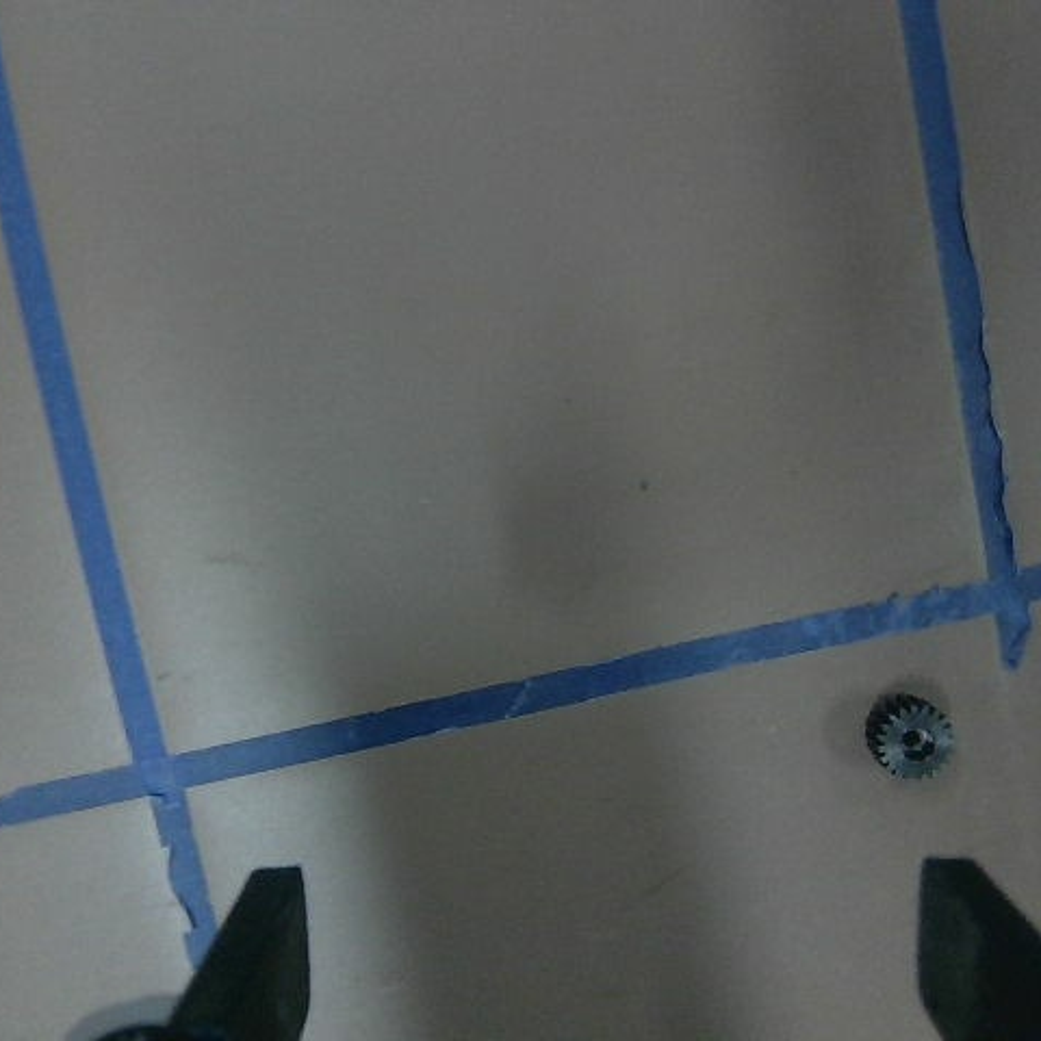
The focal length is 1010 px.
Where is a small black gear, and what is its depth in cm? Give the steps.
Pixel: (907, 740)
Endpoints: (867, 716), (948, 757)
Apparent size = √((948 - 867)² + (757 - 716)²) = 91 px
Real size ≈ 2.6 cm
Distance from the camera = focal length · real size / apparent size = 1010 · 2.6 / 91 = 28.9 cm
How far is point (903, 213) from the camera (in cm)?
26.8
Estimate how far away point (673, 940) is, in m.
0.290
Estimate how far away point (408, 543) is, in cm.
27.8
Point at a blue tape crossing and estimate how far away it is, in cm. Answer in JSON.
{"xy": [1013, 601], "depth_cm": 27.9}
